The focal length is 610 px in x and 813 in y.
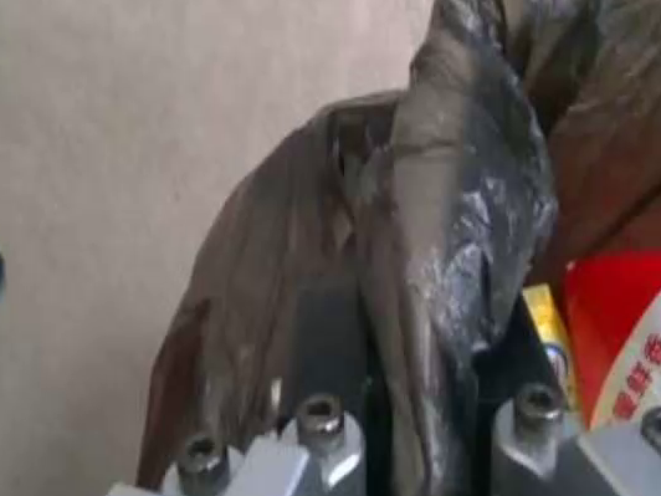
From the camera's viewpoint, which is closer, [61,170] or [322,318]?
[322,318]

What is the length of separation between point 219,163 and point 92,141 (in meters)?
0.10

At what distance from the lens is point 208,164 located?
0.50 m

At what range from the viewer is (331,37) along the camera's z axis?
0.58 meters

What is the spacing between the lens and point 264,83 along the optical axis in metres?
0.54

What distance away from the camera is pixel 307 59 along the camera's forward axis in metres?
0.56

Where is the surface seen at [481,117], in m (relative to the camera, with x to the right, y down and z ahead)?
(0.036, -0.023, 0.142)

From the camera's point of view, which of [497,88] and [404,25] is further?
[404,25]

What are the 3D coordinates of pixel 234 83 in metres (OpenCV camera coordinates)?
(-0.083, -0.107, 0.532)

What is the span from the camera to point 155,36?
527mm

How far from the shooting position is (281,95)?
1.777ft

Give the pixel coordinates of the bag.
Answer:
(442, 208)

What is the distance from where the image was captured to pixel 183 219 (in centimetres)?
47.5

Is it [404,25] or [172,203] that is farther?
[404,25]

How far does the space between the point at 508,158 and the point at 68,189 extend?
40.2cm

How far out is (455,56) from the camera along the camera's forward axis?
144mm

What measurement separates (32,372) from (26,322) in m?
0.03

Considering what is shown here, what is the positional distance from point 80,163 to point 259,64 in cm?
16.7
